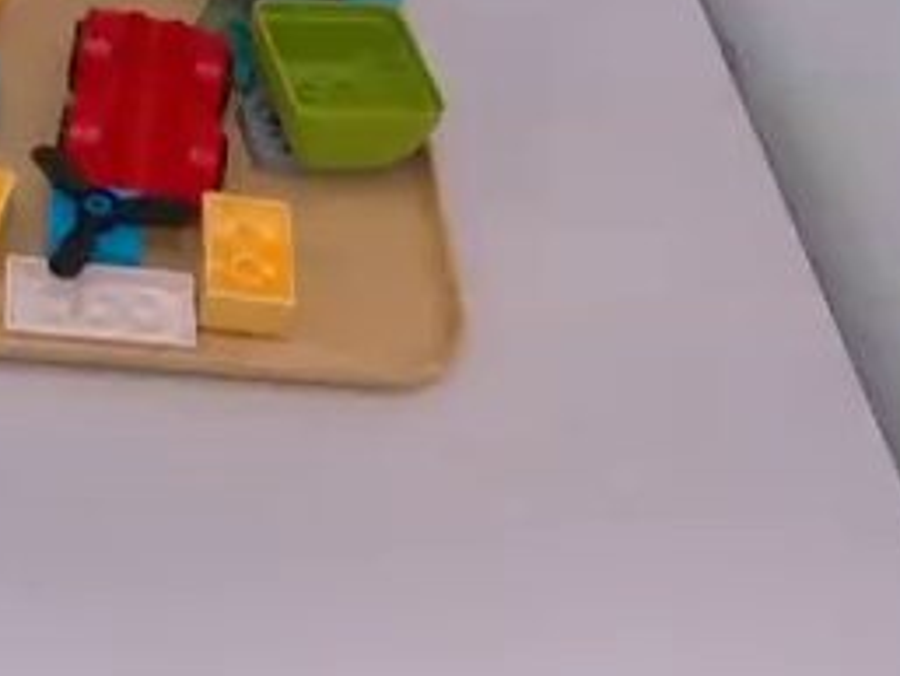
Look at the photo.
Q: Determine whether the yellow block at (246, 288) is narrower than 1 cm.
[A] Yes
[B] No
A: [B] No
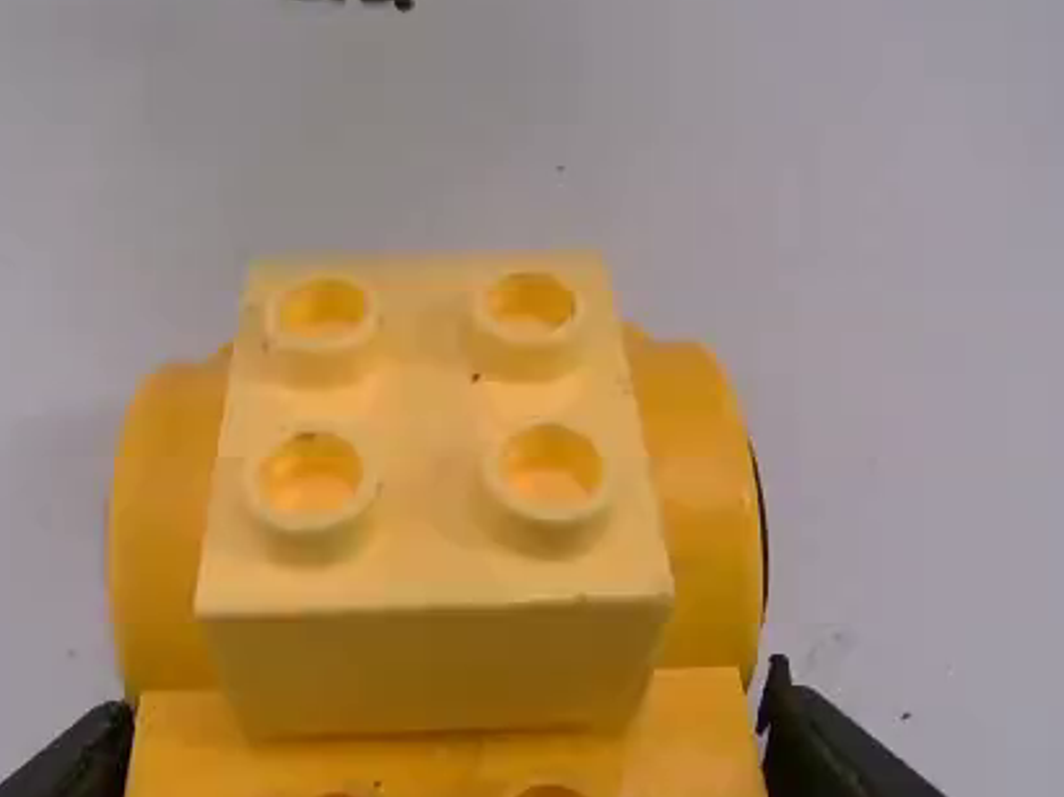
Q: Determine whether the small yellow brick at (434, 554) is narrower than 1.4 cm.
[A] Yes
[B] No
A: [B] No
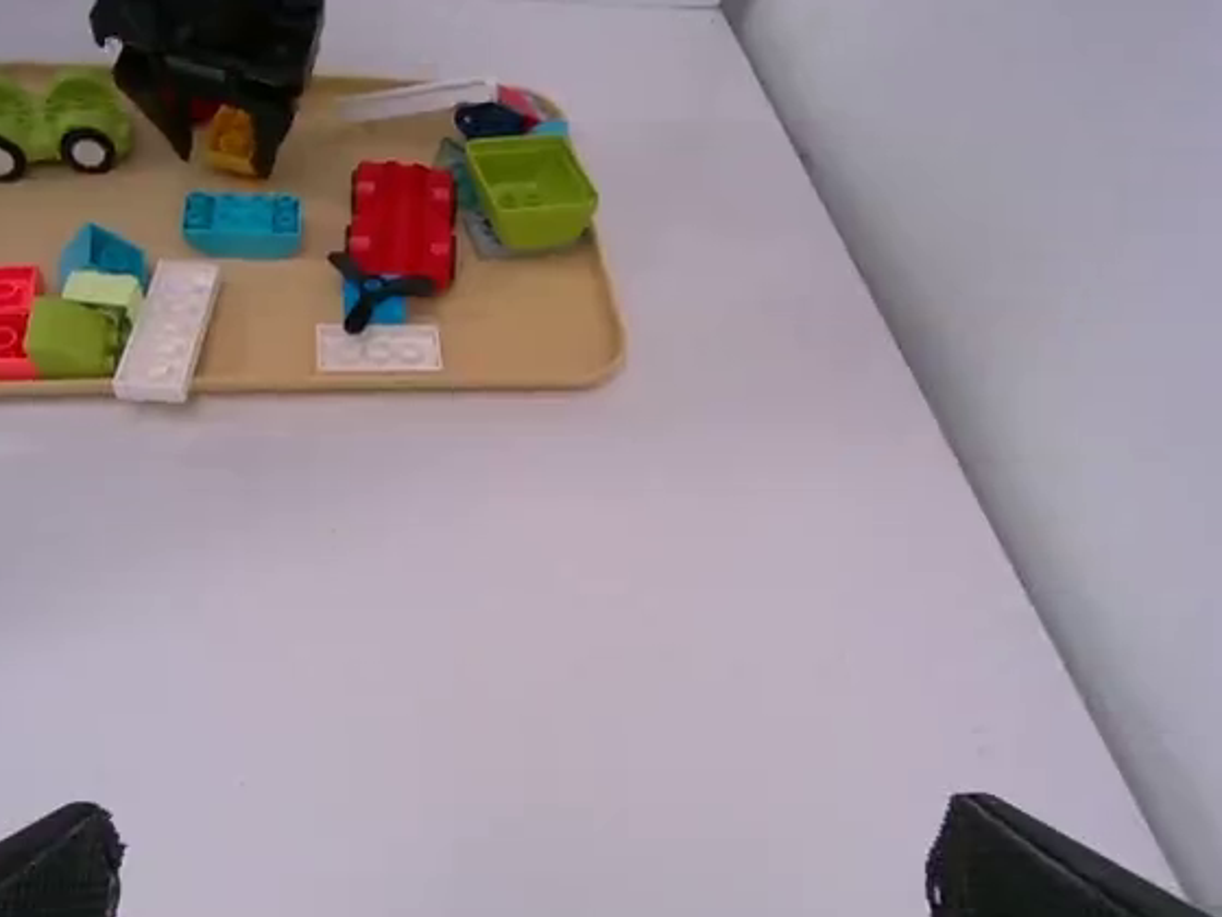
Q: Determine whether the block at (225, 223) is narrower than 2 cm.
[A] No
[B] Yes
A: [A] No
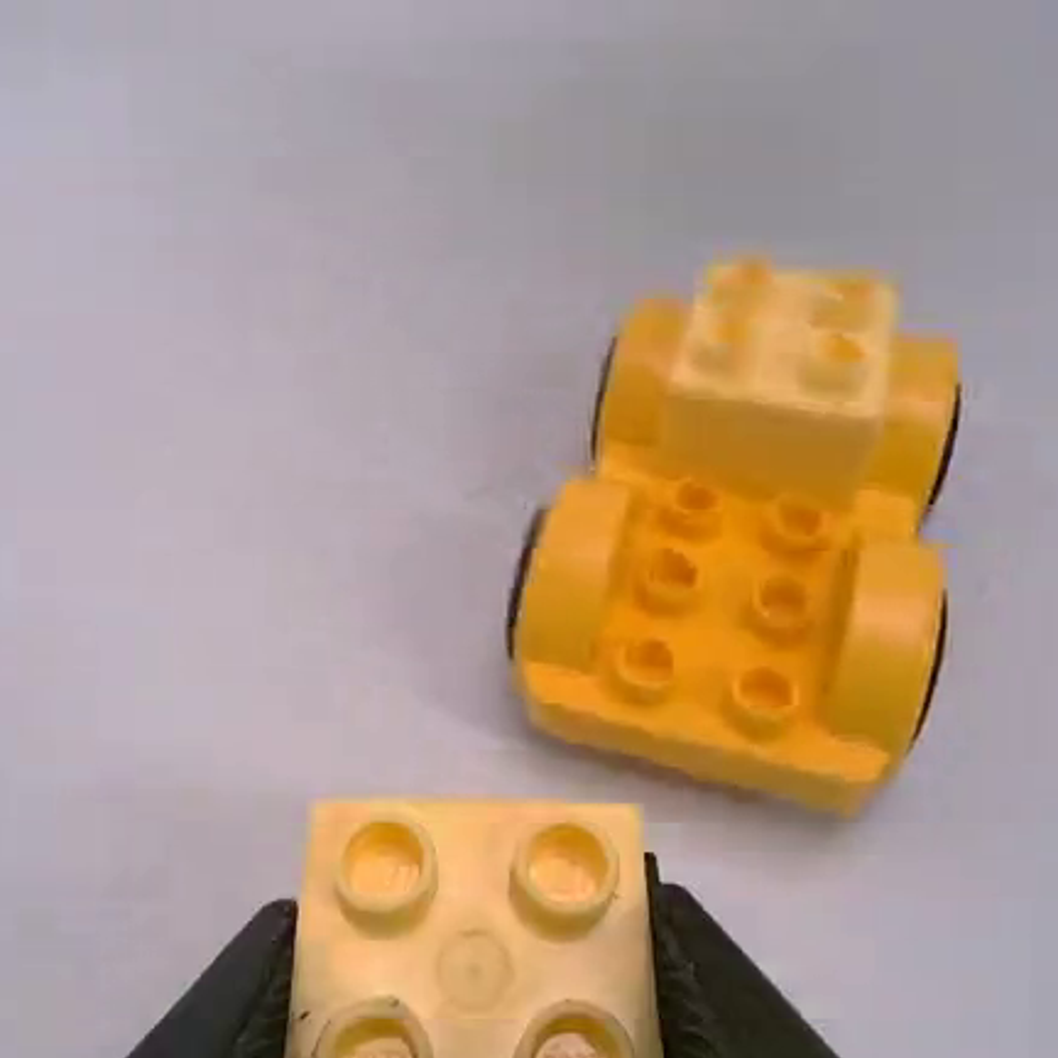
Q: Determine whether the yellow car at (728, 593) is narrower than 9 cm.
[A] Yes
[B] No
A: [A] Yes
